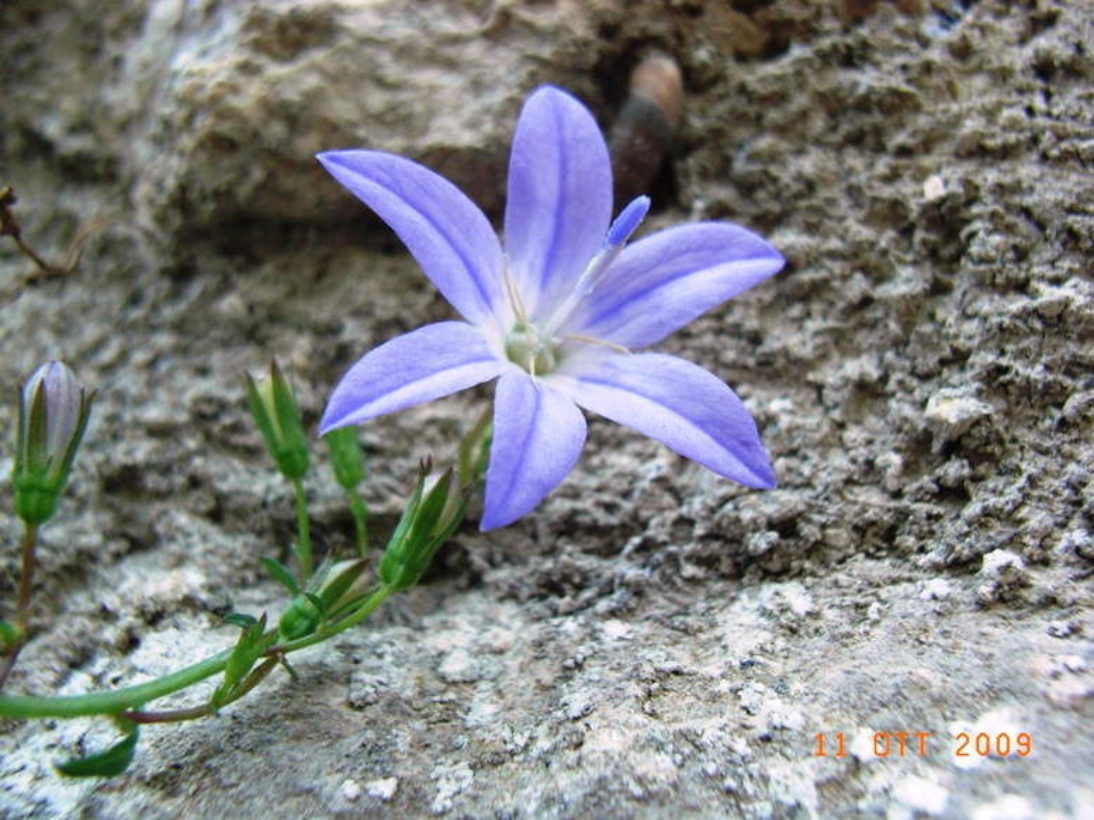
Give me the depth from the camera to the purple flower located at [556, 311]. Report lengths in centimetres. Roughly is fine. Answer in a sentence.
The purple flower located at [556, 311] is at a depth of 8 centimetres.
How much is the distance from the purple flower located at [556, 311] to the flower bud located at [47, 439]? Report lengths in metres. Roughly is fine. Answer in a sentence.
distance from the purple flower located at [556, 311] to the flower bud located at [47, 439] is roughly 0.03 metres
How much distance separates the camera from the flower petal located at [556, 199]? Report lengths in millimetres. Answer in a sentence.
The flower petal located at [556, 199] is at a depth of 77 millimetres.
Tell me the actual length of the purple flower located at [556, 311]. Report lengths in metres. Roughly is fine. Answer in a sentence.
The span of the purple flower located at [556, 311] along its longest direction is 0.03 metres.
